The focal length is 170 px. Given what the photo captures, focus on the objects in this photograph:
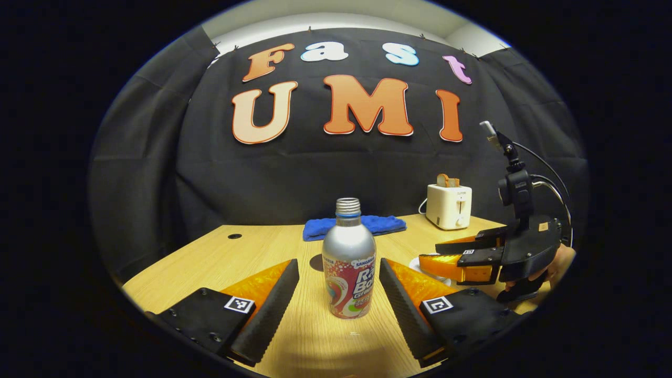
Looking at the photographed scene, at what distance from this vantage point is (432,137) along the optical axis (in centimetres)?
57.3

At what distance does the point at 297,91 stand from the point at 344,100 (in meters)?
0.198

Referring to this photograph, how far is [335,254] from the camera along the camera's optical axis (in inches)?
6.00

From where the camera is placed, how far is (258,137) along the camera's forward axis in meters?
0.572

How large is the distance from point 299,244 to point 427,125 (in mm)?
696

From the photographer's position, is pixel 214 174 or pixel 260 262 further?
pixel 214 174

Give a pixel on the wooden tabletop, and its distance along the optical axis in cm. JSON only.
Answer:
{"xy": [252, 252], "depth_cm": 40.0}

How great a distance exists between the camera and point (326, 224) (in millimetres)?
566

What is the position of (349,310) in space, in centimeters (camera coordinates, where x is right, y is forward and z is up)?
(1.9, 16.4, -17.2)

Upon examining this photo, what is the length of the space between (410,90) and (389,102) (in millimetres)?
146

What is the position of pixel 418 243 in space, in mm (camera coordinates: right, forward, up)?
(230, 406, -163)

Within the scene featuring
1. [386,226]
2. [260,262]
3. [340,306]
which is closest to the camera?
[340,306]

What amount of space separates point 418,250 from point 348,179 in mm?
378

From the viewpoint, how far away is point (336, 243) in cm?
15.5

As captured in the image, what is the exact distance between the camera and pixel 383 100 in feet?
1.823

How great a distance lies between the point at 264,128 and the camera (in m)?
0.569

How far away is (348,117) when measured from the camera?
57.0 centimetres

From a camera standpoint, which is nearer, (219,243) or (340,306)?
(340,306)
